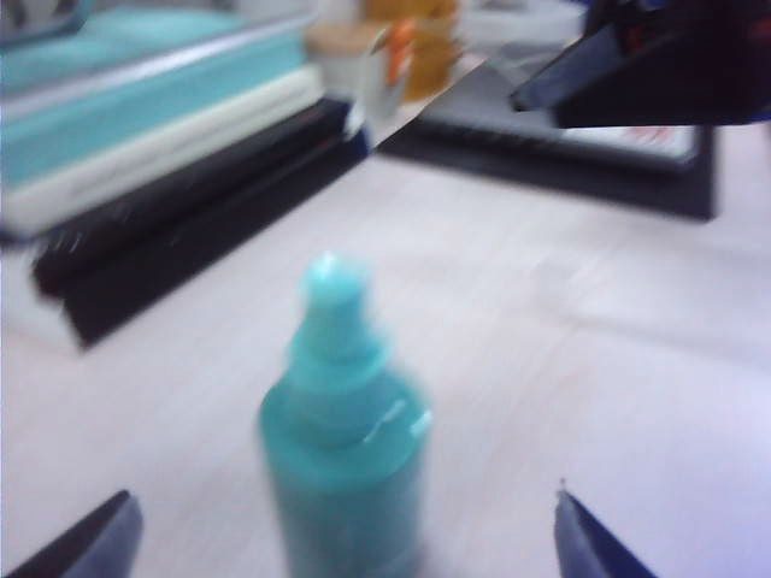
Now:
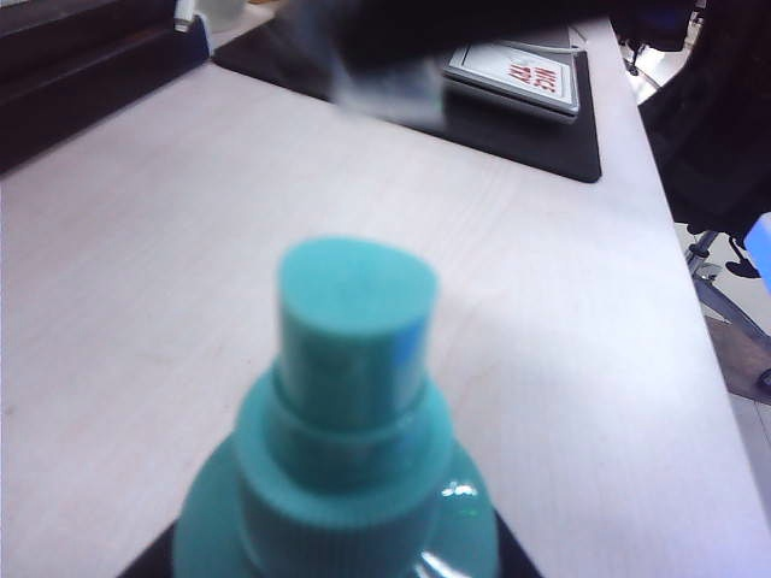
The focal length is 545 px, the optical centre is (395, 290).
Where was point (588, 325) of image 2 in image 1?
[681, 342]
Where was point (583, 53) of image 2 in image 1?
hidden
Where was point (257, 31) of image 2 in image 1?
[406, 128]
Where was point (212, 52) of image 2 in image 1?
[371, 151]
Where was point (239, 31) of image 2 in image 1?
[393, 130]
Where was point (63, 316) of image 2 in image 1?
[278, 332]
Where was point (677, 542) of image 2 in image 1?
[740, 510]
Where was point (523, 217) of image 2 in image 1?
[629, 255]
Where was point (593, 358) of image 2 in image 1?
[682, 368]
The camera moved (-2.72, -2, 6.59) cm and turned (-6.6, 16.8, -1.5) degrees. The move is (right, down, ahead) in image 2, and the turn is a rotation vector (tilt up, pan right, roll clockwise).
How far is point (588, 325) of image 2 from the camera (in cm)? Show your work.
In image 1: (681, 342)
Lens distortion: small
Without the rotation = (681, 342) rotated by (6.6, -16.8, 1.5) degrees = (498, 281)
Parallax in x = 498 - 588 = -90 px
Pixels from centre = 498 - 395 = 103 px
Depth = (focal length * move right - pixels from centre * move ahead) / parallax = (545 * (-2.72) - 103 * 6.59) / (-90) = (-1482.4 - 678.77) / (-90) = -2161.17 / (-90) = 24.0 cm
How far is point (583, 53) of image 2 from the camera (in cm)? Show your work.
In image 1: hidden, so can't triangulate
Estimated depth: about 55.2 cm
